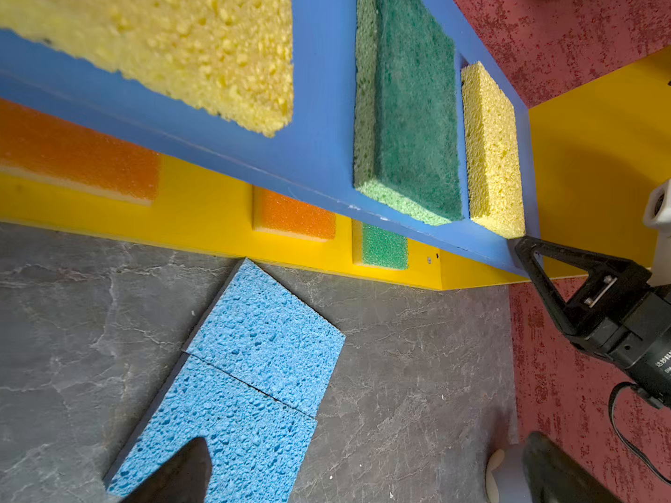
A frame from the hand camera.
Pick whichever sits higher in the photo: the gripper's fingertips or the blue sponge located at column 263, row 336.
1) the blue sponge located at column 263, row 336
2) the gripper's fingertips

1

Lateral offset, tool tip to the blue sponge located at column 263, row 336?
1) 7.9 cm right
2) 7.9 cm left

2

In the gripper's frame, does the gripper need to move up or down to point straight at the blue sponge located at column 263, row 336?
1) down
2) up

1

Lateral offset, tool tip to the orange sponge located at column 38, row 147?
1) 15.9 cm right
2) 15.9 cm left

2

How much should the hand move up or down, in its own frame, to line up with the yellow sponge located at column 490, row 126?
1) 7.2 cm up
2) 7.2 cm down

1

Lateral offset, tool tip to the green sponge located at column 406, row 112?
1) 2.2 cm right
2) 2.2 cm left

1

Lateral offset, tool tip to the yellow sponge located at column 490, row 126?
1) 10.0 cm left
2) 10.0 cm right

2

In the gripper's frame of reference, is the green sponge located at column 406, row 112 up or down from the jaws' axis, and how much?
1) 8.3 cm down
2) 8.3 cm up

2

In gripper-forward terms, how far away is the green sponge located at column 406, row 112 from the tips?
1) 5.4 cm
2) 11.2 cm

2

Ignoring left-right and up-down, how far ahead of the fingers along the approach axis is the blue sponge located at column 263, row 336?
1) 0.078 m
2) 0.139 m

2

